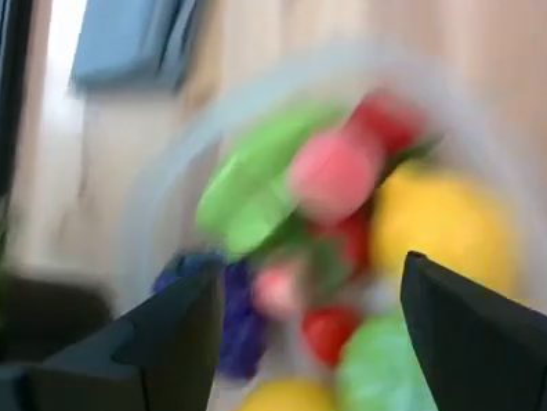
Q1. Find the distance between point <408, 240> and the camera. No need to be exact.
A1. ~148 mm.

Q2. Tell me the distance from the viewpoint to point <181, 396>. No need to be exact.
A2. ~73 mm.

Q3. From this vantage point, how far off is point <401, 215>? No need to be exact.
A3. ~151 mm.

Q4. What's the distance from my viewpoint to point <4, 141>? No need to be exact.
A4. ~387 mm.

